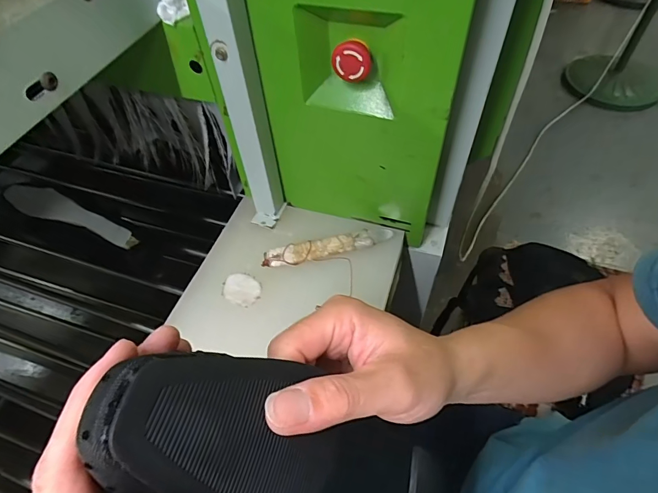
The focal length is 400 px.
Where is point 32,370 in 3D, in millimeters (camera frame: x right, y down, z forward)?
(-562, 236, 766)

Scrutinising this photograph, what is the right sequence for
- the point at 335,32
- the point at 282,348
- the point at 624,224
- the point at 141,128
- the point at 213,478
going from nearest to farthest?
the point at 213,478 < the point at 282,348 < the point at 335,32 < the point at 141,128 < the point at 624,224

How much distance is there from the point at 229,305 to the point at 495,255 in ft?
1.80

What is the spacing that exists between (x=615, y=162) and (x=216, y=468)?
1.88m

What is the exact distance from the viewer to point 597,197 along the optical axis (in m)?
1.50

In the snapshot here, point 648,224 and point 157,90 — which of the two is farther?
point 648,224

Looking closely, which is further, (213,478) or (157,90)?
(157,90)

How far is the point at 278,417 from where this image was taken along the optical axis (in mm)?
183

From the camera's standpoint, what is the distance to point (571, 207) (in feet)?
4.82

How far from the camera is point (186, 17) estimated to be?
39.6 cm

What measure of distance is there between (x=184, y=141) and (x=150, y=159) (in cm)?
6.3

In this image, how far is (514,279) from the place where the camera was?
28.12 inches

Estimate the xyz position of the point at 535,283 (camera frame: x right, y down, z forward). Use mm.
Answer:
(359, 65, 702)

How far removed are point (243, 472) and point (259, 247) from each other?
0.37 metres

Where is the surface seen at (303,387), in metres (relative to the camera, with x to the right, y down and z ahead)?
(-0.013, 0.069, 0.196)

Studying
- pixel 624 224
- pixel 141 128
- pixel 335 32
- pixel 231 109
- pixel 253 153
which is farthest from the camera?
pixel 624 224

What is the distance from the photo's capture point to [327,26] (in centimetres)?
37.6

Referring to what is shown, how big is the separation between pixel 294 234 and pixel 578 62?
78.51 inches

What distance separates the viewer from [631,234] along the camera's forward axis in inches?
54.72

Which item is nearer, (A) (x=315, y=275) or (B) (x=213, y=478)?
(B) (x=213, y=478)

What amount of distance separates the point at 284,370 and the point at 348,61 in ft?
0.97

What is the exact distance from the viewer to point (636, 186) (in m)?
1.52

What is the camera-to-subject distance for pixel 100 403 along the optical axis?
5.95 inches
